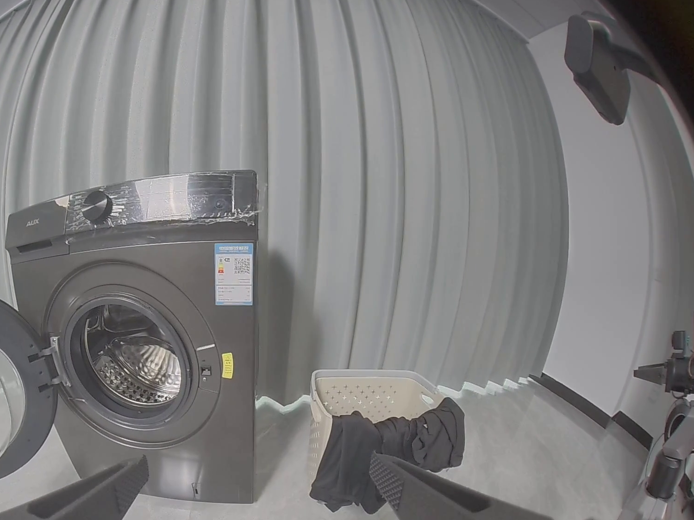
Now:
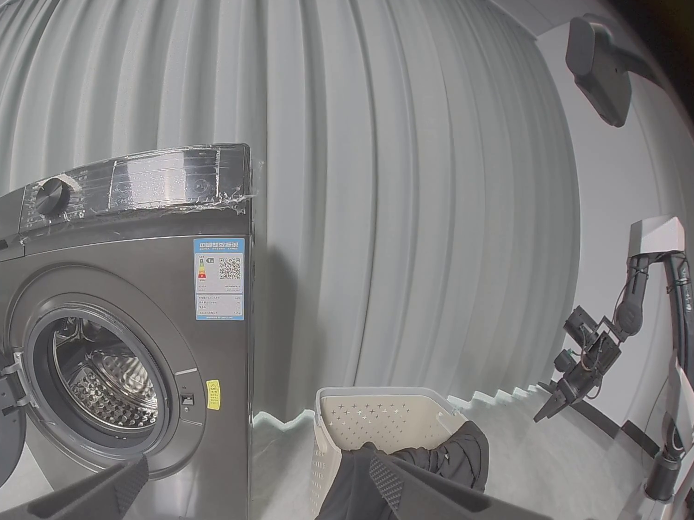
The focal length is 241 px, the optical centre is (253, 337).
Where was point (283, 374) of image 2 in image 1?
[283, 363]
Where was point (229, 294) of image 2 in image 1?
[241, 285]
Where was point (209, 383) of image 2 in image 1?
[224, 356]
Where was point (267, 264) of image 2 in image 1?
[268, 265]
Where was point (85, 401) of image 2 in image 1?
[109, 382]
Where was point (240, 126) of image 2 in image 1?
[244, 140]
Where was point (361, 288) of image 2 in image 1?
[352, 285]
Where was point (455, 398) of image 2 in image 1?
[445, 387]
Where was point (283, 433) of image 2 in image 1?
[283, 416]
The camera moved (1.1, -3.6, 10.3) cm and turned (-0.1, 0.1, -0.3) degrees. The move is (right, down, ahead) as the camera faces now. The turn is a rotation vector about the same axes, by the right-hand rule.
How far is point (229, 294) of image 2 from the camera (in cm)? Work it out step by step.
Match in image 1: (241, 285)
Lens distortion: small
Corrected for the turn = (241, 285) rotated by (0.1, -0.1, 0.3) degrees = (241, 284)
Shift in x = 241 - 229 = 12 px
Pixels from centre = 241 - 253 = -12 px
Depth = (focal length * move right - pixels from centre * move ahead) / shift = (241 * 1.1 - (-12) * 10.3) / 12 = (265.1 - (-123.6)) / 12 = 388.7 / 12 = 32.4 cm
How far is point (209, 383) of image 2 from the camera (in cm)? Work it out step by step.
Match in image 1: (224, 356)
Lens distortion: small
Corrected for the turn = (224, 356) rotated by (0.1, -0.1, 0.3) degrees = (223, 355)
Shift in y = 355 - 383 = -28 px
Pixels from centre = 355 - 337 = 18 px
Depth = (focal length * move down - pixels from centre * move ahead) / shift = (241 * (-3.6) - 18 * 10.3) / (-28) = (-867.6 - 185.4) / (-28) = -1053 / (-28) = 37.6 cm
